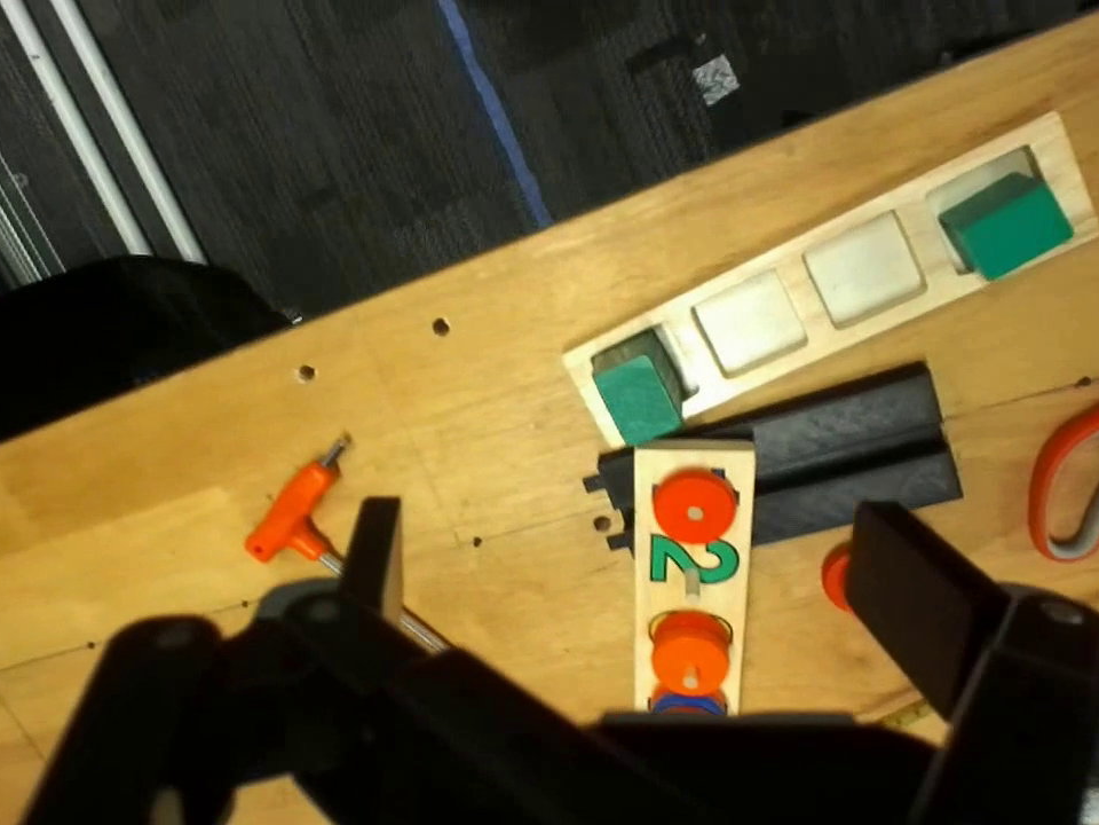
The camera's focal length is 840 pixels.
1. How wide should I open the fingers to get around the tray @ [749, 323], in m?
0.053 m
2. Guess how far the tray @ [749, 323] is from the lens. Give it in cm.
38.0 cm
